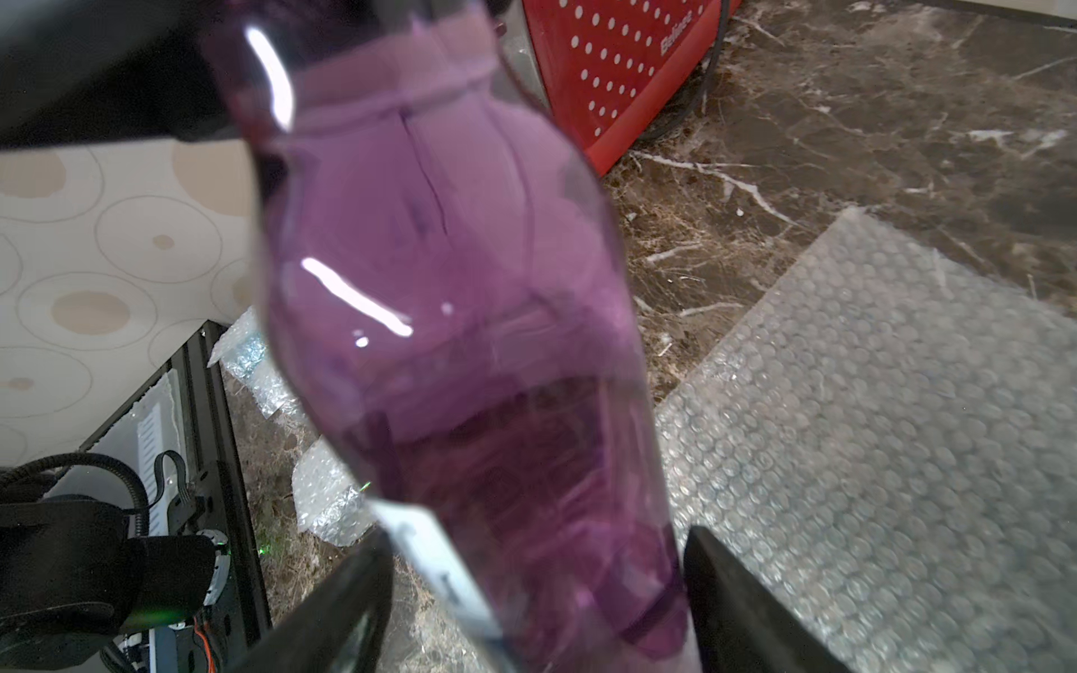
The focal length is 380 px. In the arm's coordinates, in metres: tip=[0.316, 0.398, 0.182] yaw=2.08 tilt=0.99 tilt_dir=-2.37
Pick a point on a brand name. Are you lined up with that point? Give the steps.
Brand name: at (679, 29)
Going straight down, the gripper lands at: (538, 549)
Gap right in the picture ≈ 0.084 m
Gap up in the picture ≈ 0.363 m
Picture right, in the arm's axes = (cos(yaw), sin(yaw)) = (cos(2.08), sin(2.08)) = (-0.487, 0.873)
Picture up, in the arm's axes = (-sin(yaw), cos(yaw)) = (-0.873, -0.487)
Move = gap right * picture right + gap up * picture up = 0.084 * (-0.487, 0.873) + 0.363 * (-0.873, -0.487) = (-0.358, -0.103) m
New position = tip + move = (0.316, 0.398) + (-0.358, -0.103) = (-0.042, 0.295) m
Length of the move = sqrt((-0.358)^2 + (-0.103)^2) = 0.373 m
Lined up (within 0.02 m)? 0.373 >= 0.02, so no
